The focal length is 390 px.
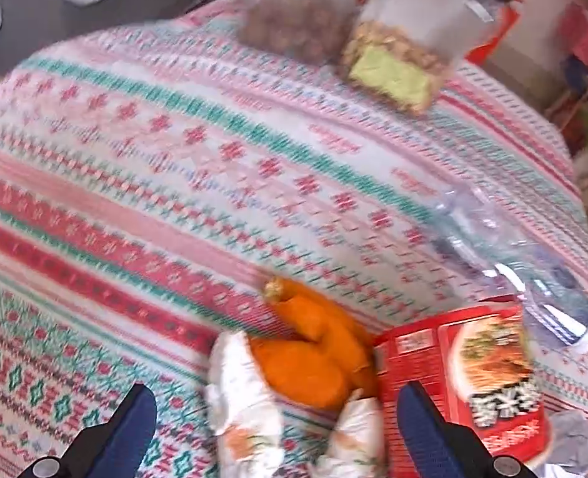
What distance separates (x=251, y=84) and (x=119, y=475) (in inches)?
11.29

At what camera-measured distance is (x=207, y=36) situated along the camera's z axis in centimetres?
31.6

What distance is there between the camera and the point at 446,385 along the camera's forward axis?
15.2cm

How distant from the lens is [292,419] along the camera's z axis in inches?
7.68

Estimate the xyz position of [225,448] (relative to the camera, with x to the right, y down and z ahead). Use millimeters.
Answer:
(-32, 98, 160)

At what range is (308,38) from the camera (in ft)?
0.996

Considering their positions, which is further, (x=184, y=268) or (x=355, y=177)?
(x=355, y=177)

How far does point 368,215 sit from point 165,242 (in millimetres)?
138

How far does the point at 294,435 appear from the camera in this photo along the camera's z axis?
19.1cm

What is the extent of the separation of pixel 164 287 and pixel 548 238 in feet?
1.111

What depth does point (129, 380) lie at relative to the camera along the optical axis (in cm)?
18.0

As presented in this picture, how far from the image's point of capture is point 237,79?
0.959 ft

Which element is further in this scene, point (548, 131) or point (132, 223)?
point (548, 131)

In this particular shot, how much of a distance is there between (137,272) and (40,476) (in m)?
0.156

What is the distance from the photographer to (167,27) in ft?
1.109

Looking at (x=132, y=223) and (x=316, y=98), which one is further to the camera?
(x=316, y=98)

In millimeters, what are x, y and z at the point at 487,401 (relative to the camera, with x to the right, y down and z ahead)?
(88, 70, 146)

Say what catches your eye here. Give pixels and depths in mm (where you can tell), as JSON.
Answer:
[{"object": "patterned tablecloth", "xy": [97, 228], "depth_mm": 211}, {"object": "tipped red instant-noodle cup", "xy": [466, 378], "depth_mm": 151}, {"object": "crushed clear bottle", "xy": [510, 259]}]
